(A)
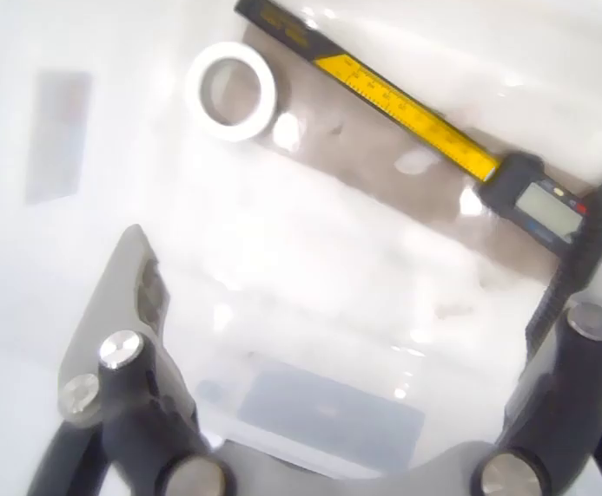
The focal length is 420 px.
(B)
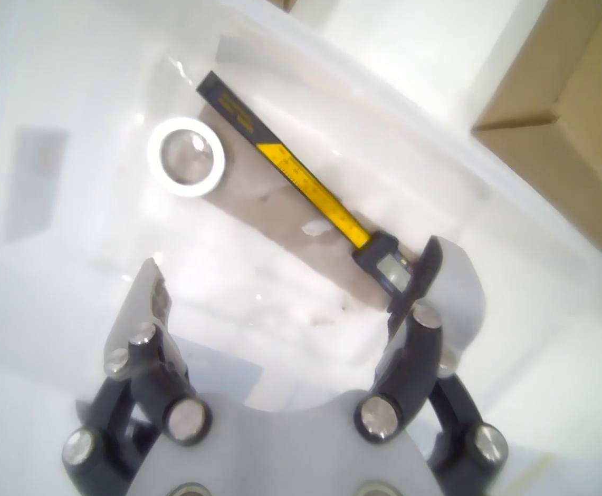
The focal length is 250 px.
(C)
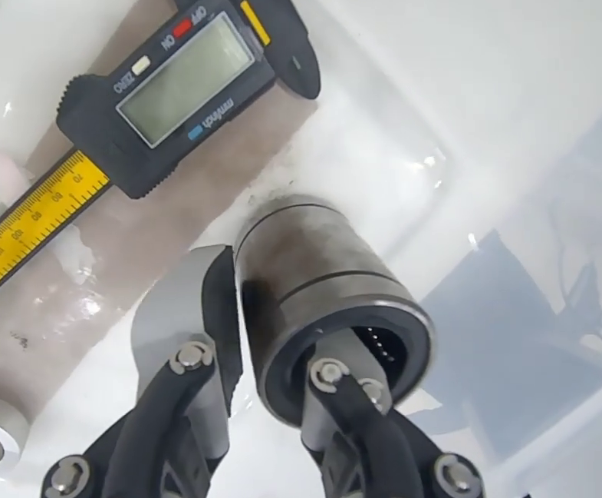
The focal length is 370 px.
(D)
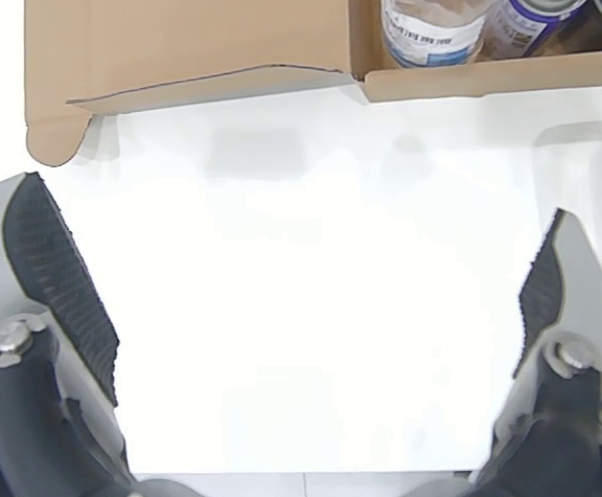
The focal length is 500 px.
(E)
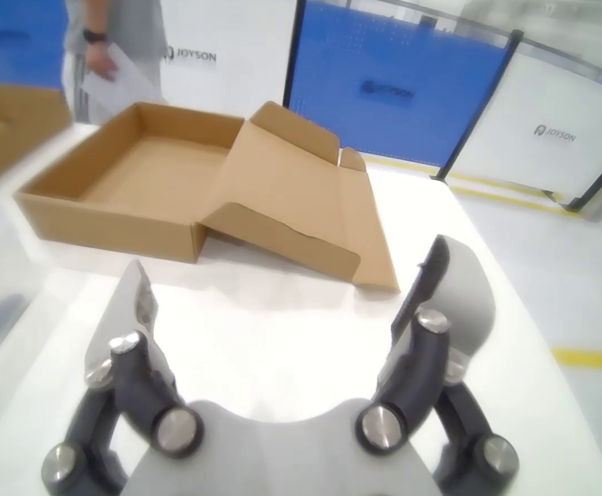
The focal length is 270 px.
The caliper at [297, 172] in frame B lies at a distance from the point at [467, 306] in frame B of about 13.3 cm.
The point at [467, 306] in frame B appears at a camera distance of 8.6 cm.
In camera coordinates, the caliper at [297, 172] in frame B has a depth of 18.0 cm.
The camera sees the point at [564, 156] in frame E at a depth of 249.9 cm.
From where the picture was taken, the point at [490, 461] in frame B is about 5.9 cm away.
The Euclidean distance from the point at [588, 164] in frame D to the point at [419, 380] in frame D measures 19.3 cm.
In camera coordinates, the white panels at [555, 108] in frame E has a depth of 218.1 cm.
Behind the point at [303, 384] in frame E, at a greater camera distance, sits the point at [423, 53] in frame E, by 165.9 cm.
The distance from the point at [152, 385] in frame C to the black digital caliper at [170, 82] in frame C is 8.1 cm.
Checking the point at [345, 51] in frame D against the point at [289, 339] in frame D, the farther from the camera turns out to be the point at [289, 339] in frame D.
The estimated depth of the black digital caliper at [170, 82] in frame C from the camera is 10.2 cm.
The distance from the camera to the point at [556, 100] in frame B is 12.9 cm.
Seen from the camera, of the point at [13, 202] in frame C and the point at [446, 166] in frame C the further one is the point at [446, 166] in frame C.
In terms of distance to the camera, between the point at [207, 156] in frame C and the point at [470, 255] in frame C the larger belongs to the point at [470, 255] in frame C.
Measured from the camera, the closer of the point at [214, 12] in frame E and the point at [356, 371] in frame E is the point at [356, 371] in frame E.
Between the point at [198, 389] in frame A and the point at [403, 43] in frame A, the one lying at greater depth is the point at [198, 389] in frame A.
